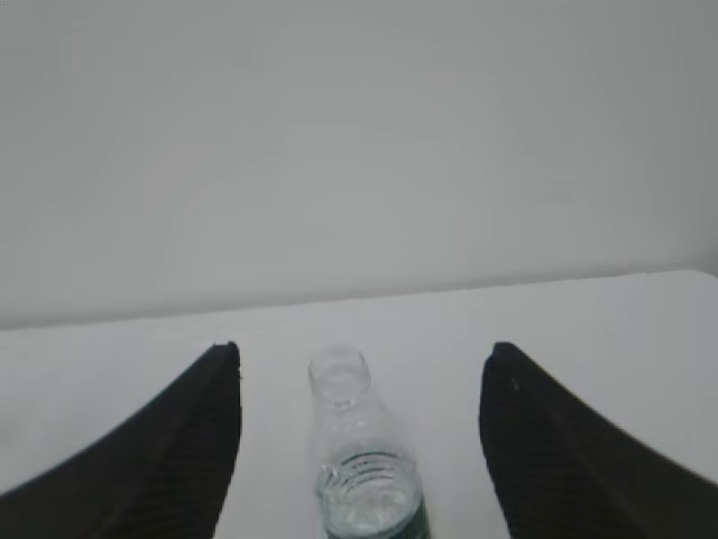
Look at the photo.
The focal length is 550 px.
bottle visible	Yes.
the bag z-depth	No bag in view.
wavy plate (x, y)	Not found.
